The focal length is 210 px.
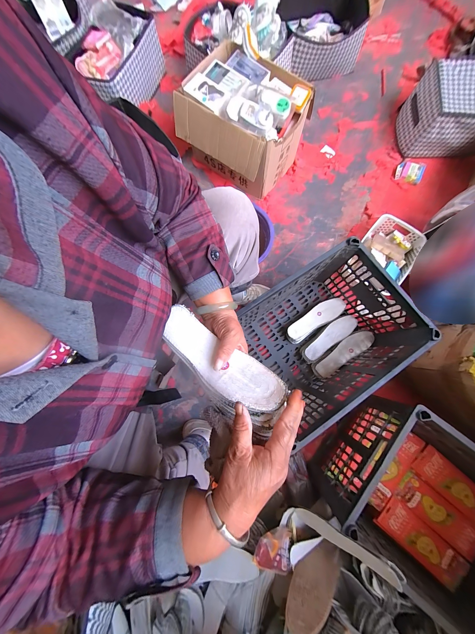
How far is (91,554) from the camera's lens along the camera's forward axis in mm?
209

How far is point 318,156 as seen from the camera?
98.0 cm

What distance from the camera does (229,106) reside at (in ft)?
2.20

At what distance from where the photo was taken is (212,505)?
214mm

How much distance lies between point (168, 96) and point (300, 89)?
88.0 centimetres

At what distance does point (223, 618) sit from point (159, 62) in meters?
2.16

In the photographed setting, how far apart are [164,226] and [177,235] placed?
23 millimetres

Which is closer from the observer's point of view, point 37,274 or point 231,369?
point 37,274

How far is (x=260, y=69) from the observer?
721mm

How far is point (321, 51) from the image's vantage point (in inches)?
37.32

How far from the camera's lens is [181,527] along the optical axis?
20.8 cm

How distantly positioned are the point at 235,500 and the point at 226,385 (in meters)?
0.12

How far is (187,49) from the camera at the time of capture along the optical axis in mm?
948

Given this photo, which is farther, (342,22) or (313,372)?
(342,22)

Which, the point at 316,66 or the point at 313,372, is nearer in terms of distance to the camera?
the point at 313,372

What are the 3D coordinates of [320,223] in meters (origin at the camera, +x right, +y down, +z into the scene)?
(0.363, -0.408, 0.906)

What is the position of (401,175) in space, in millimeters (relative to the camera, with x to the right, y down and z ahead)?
(728, -630, 918)

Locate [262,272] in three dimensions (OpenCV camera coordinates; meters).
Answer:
(0.101, -0.183, 0.850)

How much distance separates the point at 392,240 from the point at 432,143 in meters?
0.49

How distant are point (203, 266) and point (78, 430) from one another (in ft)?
0.84

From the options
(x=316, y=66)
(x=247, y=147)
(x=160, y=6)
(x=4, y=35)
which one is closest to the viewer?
(x=4, y=35)

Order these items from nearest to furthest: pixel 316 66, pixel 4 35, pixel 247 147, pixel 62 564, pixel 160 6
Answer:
1. pixel 4 35
2. pixel 62 564
3. pixel 247 147
4. pixel 316 66
5. pixel 160 6

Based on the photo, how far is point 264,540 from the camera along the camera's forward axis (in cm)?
45.4
